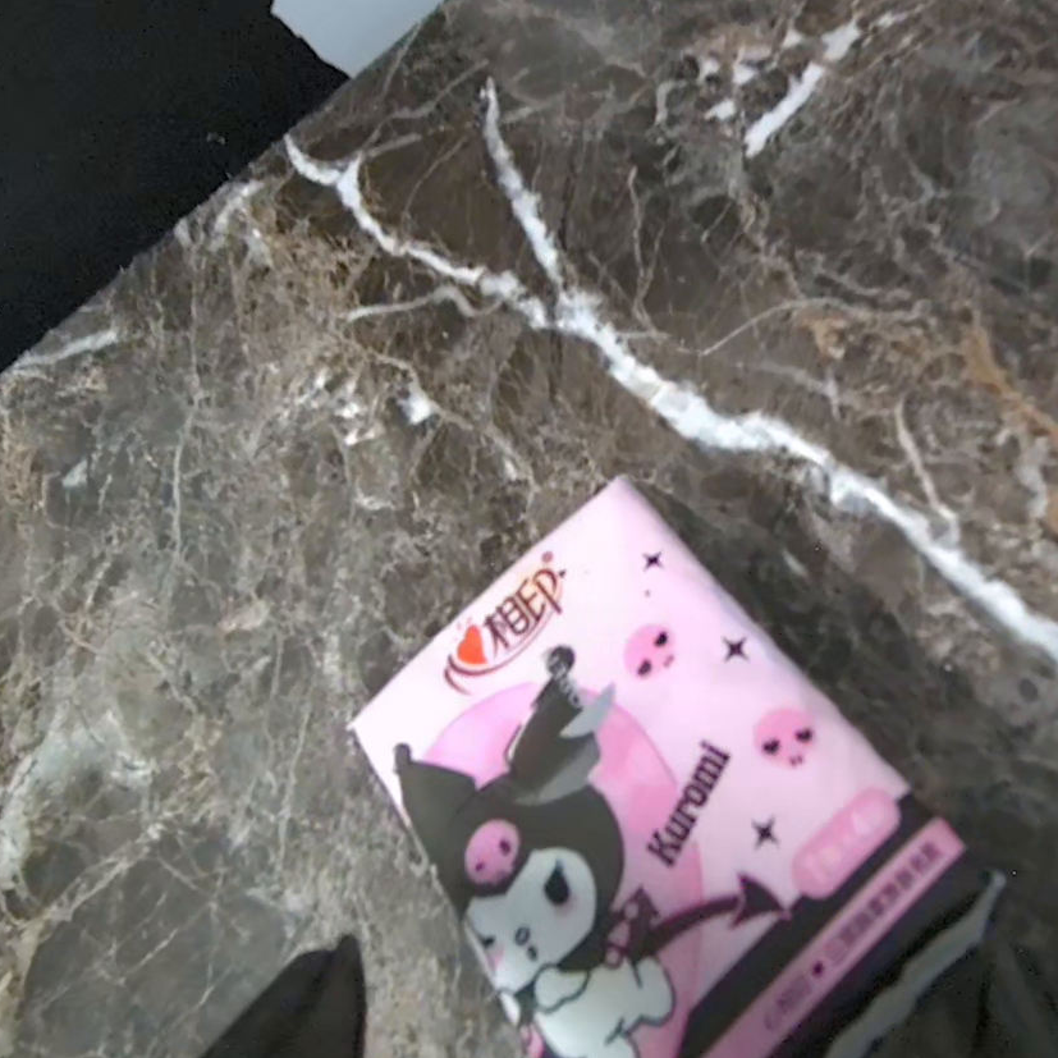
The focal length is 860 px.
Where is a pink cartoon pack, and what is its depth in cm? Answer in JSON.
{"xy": [715, 898], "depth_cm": 9.7}
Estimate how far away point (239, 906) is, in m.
0.152
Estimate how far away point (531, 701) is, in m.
0.116
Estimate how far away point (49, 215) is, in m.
0.279
